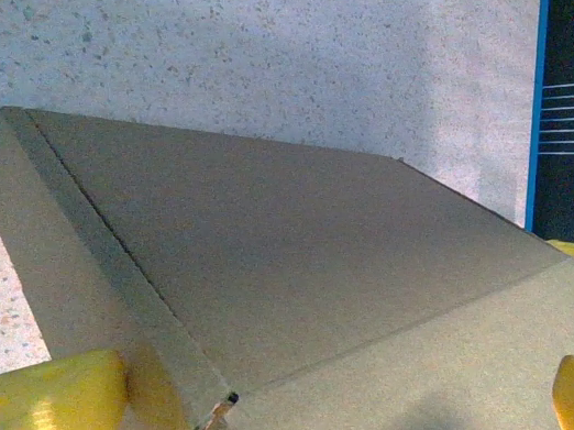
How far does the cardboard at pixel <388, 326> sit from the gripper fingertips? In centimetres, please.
It's 3.8cm.
